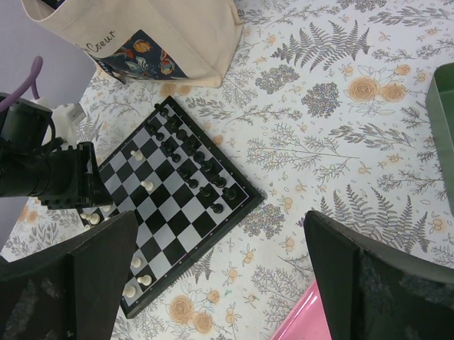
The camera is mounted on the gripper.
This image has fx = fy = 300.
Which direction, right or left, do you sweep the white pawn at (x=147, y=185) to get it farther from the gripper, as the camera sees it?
left

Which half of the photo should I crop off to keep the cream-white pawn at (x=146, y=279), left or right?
right

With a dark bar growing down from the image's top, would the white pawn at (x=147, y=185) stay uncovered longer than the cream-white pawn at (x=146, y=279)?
no

